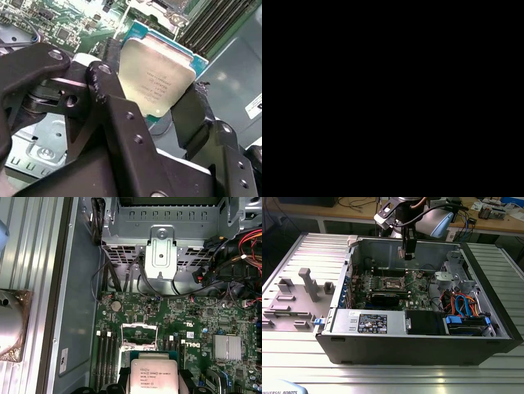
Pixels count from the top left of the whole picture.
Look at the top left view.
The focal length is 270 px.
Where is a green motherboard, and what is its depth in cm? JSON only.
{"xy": [45, 2], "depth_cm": 29.0}
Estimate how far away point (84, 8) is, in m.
0.293
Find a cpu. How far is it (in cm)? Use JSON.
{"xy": [156, 82], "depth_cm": 14.7}
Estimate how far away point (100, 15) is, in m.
0.297
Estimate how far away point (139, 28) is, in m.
0.133
